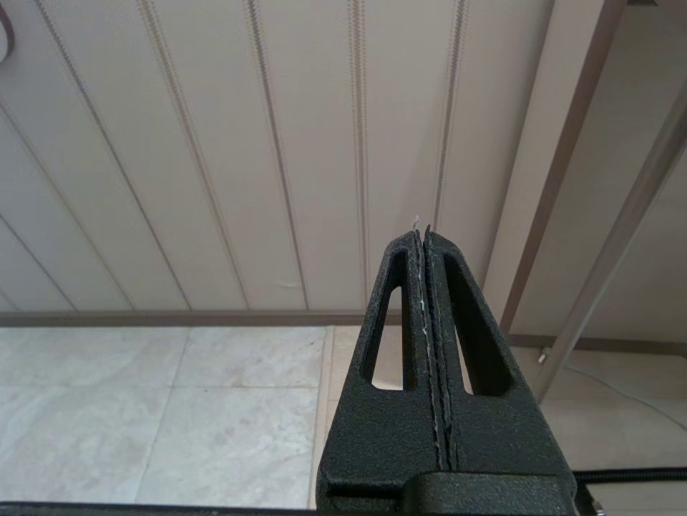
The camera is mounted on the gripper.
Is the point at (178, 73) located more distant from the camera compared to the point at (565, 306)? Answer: No.
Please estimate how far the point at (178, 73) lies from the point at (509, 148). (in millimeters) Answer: 437
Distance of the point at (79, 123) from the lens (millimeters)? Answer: 638
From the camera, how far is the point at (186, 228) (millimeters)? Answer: 760
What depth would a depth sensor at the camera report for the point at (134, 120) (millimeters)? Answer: 629
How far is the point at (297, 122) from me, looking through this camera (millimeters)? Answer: 619
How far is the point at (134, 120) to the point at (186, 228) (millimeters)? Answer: 189
